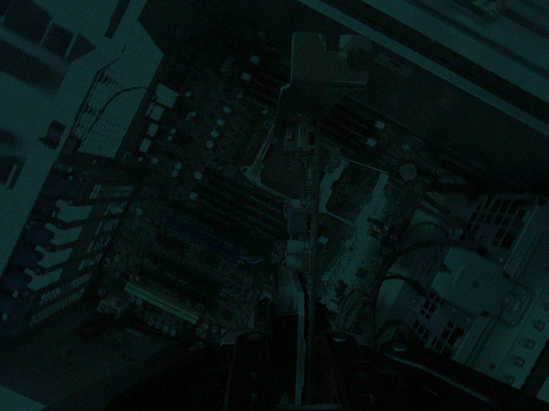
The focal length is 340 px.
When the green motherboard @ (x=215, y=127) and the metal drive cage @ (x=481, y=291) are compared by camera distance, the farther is the green motherboard.
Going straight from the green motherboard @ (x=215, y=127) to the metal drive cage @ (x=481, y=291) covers 30.4 centimeters.
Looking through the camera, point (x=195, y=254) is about 37.3 centimeters away.
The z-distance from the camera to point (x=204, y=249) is 37.3 centimeters.
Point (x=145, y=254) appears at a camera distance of 37.3 centimeters.
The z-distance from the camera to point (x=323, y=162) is 36.7 centimeters.
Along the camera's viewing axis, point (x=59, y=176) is 24.9 centimeters out.
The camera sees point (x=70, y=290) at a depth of 32.8 centimeters.
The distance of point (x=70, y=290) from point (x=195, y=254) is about 12.5 centimeters.
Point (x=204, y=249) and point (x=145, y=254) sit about 6.6 centimeters from each other.
